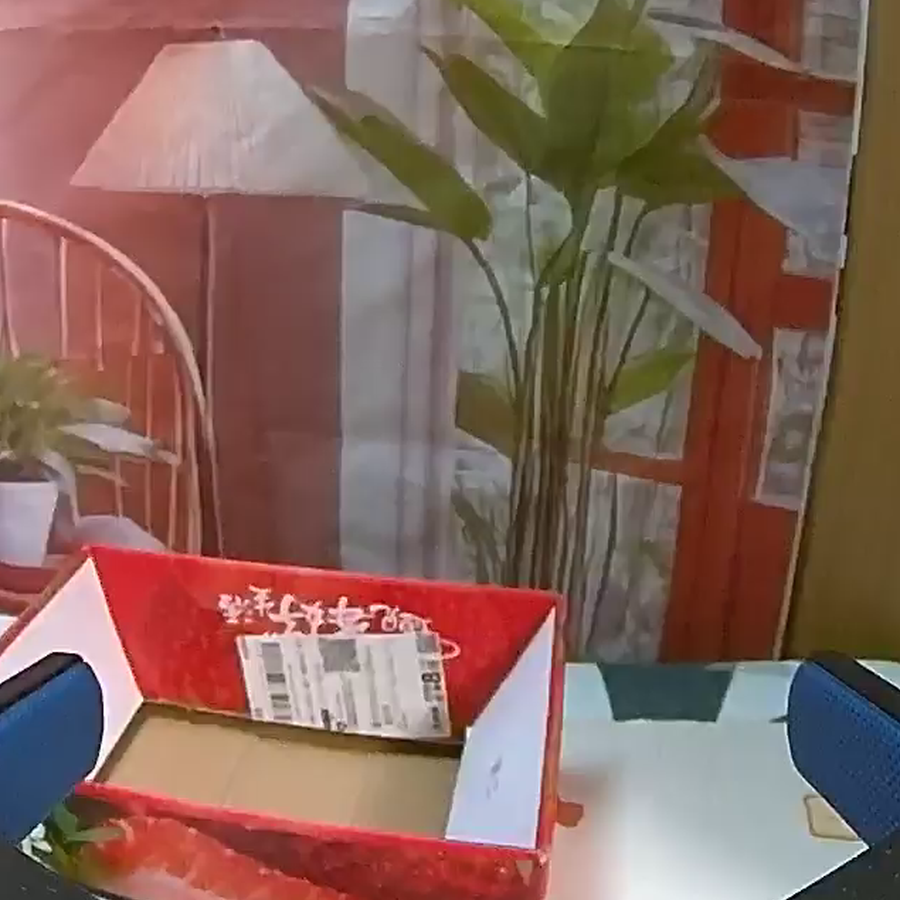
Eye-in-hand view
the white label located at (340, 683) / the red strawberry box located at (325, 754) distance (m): 0.050
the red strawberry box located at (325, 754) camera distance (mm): 667
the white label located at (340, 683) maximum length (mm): 132
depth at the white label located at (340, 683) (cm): 66.8
